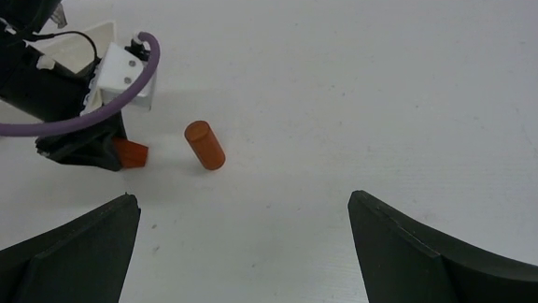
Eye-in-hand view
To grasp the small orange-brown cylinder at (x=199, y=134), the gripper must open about 0.027 m.
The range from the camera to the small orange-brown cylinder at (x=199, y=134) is 0.386 m.
